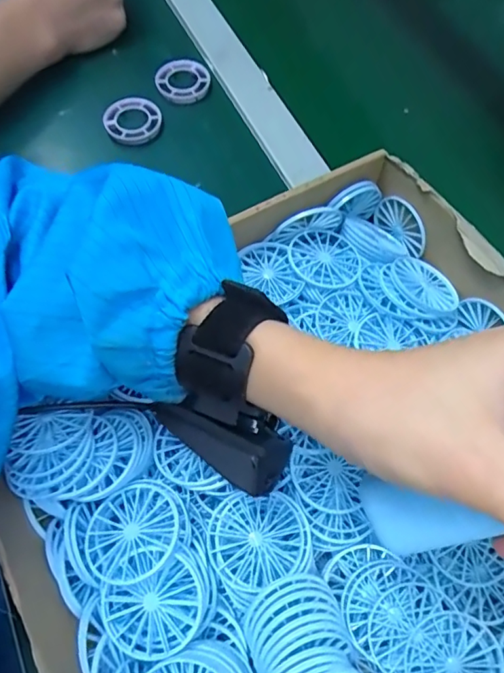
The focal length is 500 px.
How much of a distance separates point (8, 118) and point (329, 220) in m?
0.322

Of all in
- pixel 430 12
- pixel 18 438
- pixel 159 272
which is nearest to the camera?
pixel 159 272

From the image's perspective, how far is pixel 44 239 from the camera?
8.90 inches

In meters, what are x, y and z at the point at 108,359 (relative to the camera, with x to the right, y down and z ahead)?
(-0.063, 0.010, 0.218)

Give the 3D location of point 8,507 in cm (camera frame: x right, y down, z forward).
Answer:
(-13.9, 9.8, 28.2)

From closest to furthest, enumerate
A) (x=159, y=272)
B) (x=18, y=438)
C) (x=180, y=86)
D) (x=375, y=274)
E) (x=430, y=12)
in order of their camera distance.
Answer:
(x=159, y=272)
(x=18, y=438)
(x=375, y=274)
(x=180, y=86)
(x=430, y=12)

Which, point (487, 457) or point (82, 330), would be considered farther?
point (82, 330)

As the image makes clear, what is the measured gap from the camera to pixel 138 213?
21.6cm

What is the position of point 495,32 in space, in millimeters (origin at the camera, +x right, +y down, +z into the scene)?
(392, -489, 822)

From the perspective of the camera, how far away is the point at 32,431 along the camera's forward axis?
0.277 metres

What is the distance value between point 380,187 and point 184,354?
23.3 centimetres

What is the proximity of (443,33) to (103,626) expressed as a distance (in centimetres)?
90.6

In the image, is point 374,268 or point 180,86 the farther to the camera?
point 180,86

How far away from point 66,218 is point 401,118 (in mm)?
821

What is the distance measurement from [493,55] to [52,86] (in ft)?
2.432

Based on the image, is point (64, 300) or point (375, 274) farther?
point (375, 274)

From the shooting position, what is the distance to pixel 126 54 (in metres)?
0.520

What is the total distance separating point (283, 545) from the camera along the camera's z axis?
0.268 meters

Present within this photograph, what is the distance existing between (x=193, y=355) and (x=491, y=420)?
0.385 ft

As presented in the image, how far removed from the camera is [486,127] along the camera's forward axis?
0.983 meters

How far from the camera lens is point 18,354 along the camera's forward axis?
0.224m

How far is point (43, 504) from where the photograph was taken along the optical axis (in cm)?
26.8

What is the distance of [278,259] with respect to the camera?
34.9cm
